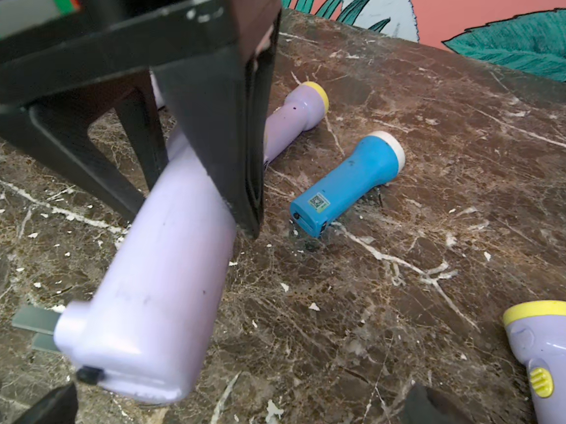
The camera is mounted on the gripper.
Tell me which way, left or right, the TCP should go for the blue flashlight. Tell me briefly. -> Confirmed: right.
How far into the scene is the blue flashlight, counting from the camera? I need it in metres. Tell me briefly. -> Maybe 0.305m.
